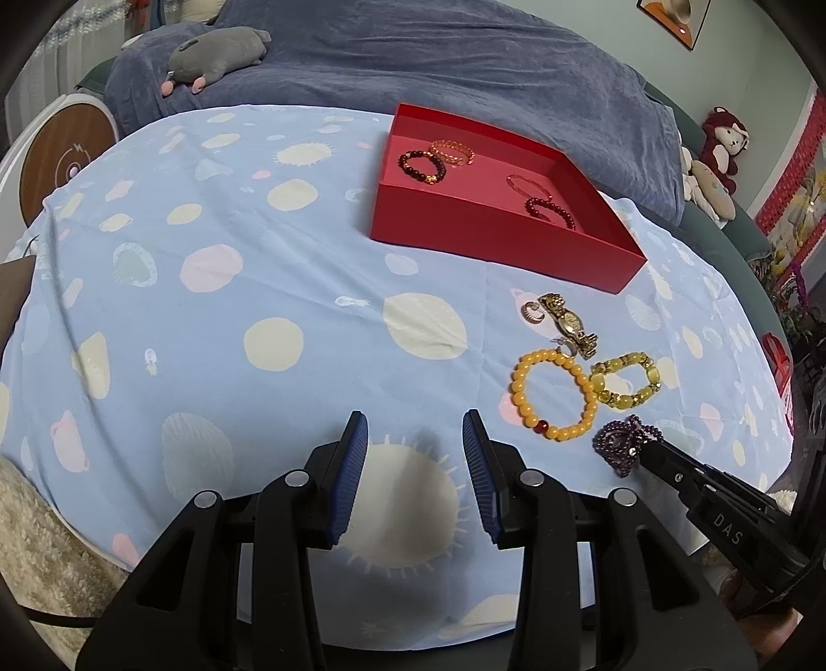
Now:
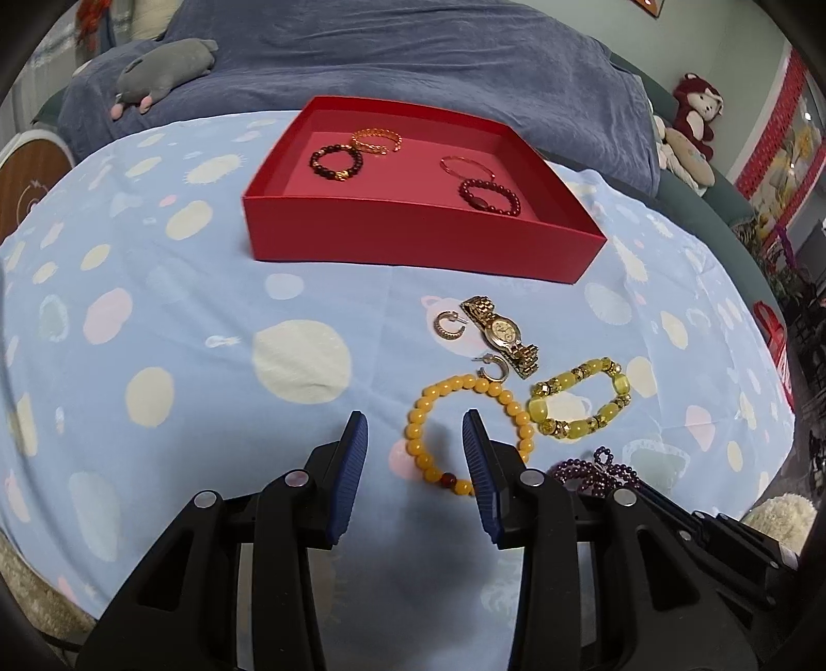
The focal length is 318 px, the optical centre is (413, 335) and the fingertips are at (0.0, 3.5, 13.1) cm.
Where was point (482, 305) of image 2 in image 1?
[557, 300]
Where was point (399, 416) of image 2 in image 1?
[504, 376]
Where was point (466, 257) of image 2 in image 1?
[538, 261]
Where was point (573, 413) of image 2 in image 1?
[621, 390]
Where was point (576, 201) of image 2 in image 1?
[622, 225]
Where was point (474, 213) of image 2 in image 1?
[547, 224]
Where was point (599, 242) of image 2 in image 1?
[640, 261]
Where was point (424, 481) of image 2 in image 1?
[525, 426]
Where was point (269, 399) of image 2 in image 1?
[401, 353]
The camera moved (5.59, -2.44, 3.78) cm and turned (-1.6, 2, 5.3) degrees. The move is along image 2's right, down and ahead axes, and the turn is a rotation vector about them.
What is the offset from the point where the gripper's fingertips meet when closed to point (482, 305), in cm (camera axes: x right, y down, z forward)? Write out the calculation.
In image 1: (557, 300)
Lens distortion: too large to triangulate
Depth by eye ≈ 18.7 cm
Right of the camera = (x − centre x) × depth ÷ focal length = (482 − 413) × 18.7 ÷ 318 = 4.1 cm
Down from the camera = (y − centre y) × depth ÷ focal length = (305 − 335) × 18.7 ÷ 318 = -1.8 cm
Offset = (right, down, depth) − fingertips = (4.1, -1.8, 18.7) − (0.0, 3.5, 13.1) = (4.1, -5.3, 5.6) cm
Would the fingertips close on that exact spot? no
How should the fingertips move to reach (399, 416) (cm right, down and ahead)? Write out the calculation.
In image 1: (504, 376)
Lens distortion: small
Corrected for the turn = (504, 376) rotated by (1.6, -2, -5.3) degrees = (495, 359)
Disparity in x = 495 − 399 = 96 px
Pixels from centre = 495 − 413 = 82 px
Depth = (focal length × move right − pixels from centre × move ahead) ÷ disparity = (318 × 5.59 − 82 × 3.78) ÷ 96 = (1777.62 − 309.96) ÷ 96 = 1467.66 ÷ 96 = 15.3 cm
Right of the camera = (x − centre x) × depth ÷ focal length = (399 − 413) × 15.3 ÷ 318 = -0.7 cm
Down from the camera = (y − centre y) × depth ÷ focal length = (416 − 335) × 15.3 ÷ 318 = 3.9 cm
Offset = (right, down, depth) − fingertips = (-0.7, 3.9, 15.3) − (0.0, 3.5, 13.1) = (-0.7, 0.4, 2.2) cm
Would the fingertips close on that exact spot? no
